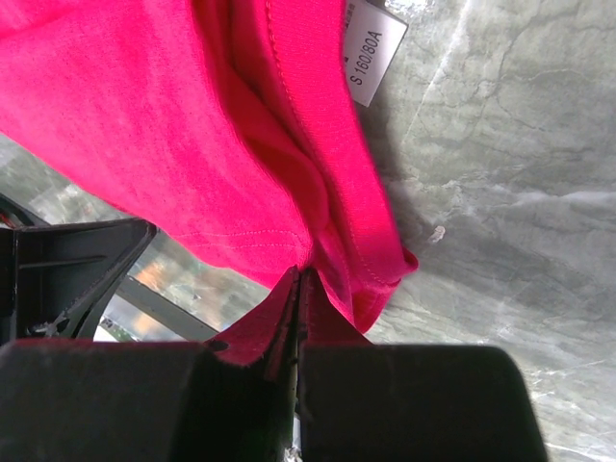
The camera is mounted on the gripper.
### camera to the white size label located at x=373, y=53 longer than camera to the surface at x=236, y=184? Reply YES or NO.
NO

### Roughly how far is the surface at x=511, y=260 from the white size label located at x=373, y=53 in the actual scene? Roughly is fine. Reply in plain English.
Roughly 0.07 meters in a straight line.

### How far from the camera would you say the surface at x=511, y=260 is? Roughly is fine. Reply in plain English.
The depth is 0.12 meters.

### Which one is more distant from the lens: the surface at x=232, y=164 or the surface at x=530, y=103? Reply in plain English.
The surface at x=232, y=164 is further away.

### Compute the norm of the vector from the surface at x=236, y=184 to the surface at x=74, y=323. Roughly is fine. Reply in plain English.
I get 0.18 meters.

